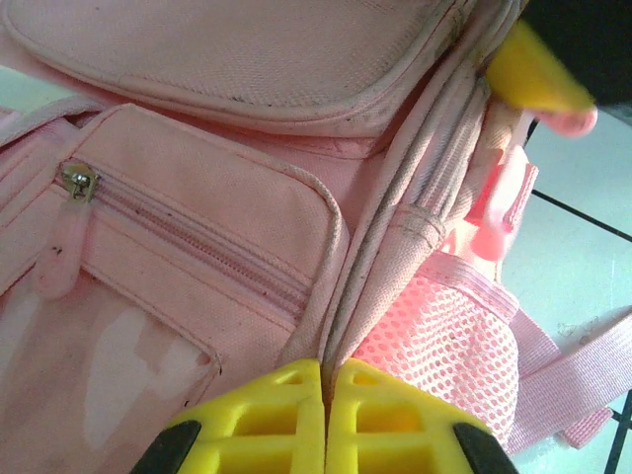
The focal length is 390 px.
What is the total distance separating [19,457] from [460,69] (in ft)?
0.597

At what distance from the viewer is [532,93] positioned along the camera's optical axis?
0.120 metres

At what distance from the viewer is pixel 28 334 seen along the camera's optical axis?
11.5 cm

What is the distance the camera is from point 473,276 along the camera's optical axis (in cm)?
10.8

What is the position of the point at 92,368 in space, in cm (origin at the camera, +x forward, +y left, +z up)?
(11.1, 6.4, -3.7)

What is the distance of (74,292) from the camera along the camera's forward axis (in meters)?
0.118

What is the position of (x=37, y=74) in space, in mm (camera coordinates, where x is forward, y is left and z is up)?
(165, 118, 70)

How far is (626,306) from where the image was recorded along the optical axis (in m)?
0.207

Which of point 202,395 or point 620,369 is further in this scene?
point 620,369

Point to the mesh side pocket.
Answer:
(444, 326)

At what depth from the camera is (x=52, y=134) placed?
140 millimetres

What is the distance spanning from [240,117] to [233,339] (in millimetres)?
71

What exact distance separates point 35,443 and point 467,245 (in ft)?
0.449

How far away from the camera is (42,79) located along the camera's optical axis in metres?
0.162

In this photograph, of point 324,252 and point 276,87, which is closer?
point 324,252

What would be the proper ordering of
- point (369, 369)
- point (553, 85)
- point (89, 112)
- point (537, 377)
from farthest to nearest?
point (537, 377) → point (89, 112) → point (553, 85) → point (369, 369)

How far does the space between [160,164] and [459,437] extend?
10.8 centimetres

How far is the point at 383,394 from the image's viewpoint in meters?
0.074
